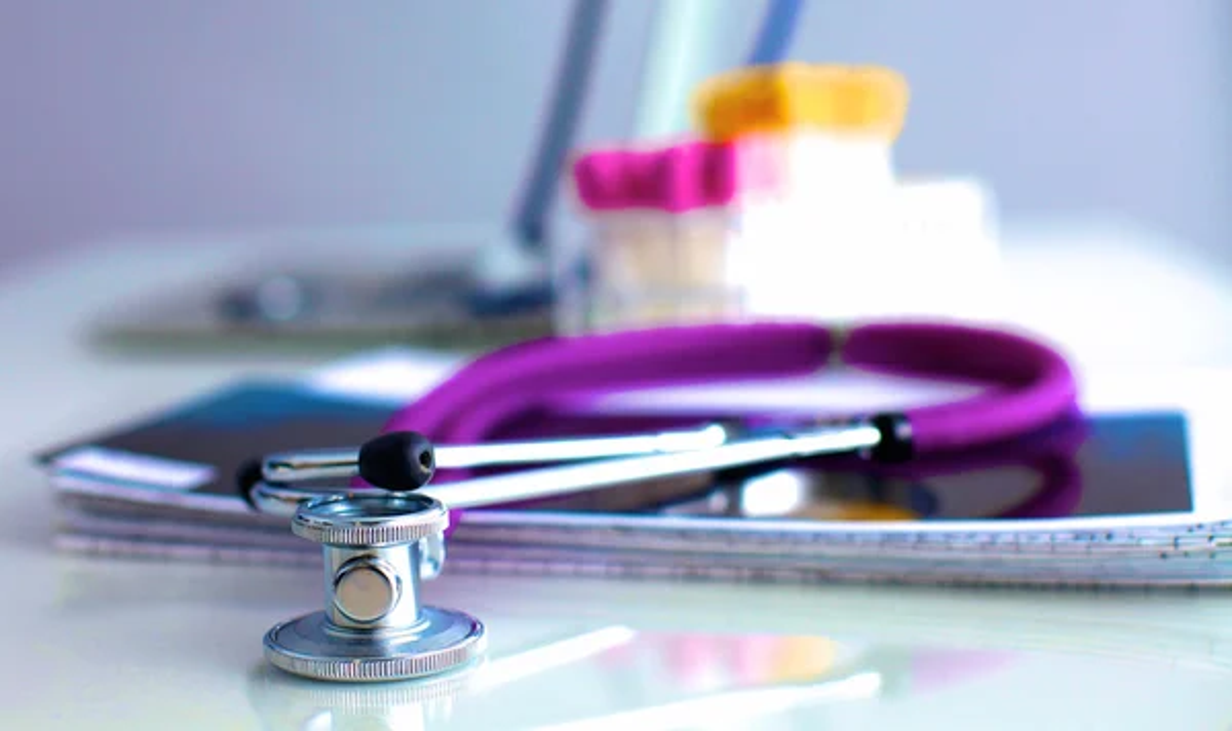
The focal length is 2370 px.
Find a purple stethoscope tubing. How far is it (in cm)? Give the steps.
Position in the image: (760, 354)
Opposite edges: (385, 428), (1068, 372)
Size in pixels = √((1068 - 385)² + (428 - 372)²) = 685 px
Physical size ≈ 18.4 cm
Depth = focal length · physical size / size in pixels = 2370 · 18.4 / 685 = 63.7 cm
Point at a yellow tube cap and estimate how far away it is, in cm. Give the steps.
Position in the image: (801, 101)
Opposite edges: (695, 103), (906, 97)
Size in pixels = √((906 - 695)² + (103 - 97)²) = 211 px
Physical size ≈ 7.0 cm
Depth = focal length · physical size / size in pixels = 2370 · 7.0 / 211 = 78.6 cm
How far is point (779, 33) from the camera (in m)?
0.889
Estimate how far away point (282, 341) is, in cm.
85.7
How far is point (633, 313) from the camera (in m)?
0.763
